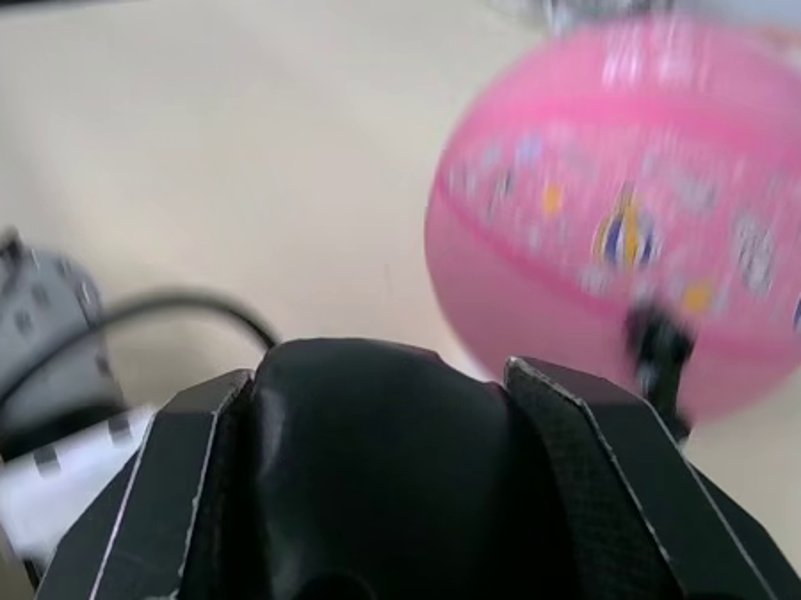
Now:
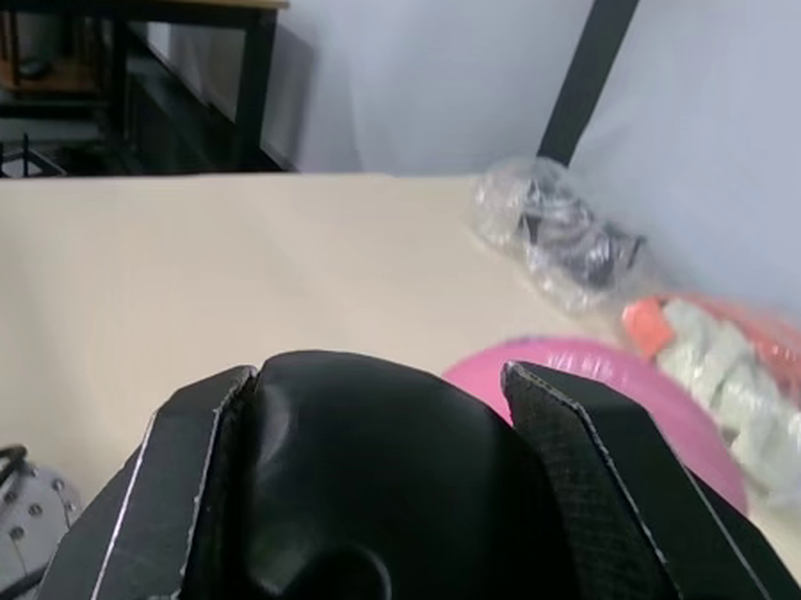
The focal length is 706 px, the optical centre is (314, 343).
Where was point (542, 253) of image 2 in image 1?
[565, 10]
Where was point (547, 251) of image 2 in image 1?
[571, 7]
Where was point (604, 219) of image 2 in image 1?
out of view
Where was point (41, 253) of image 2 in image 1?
[9, 85]
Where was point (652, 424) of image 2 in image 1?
on the gripper
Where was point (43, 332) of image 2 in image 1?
[24, 160]
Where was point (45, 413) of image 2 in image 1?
[40, 238]
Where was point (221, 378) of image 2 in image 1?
on the gripper
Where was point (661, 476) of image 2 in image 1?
on the gripper
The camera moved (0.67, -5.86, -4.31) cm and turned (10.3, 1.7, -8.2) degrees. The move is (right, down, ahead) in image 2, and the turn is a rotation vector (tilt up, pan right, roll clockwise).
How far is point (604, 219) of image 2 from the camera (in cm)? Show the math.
In image 1: out of view, so can't triangulate
Depth by eye ≈ 72.1 cm
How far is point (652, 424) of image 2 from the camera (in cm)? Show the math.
In image 1: it moves with the camera, so can't triangulate
Depth by eye ≈ 7.2 cm
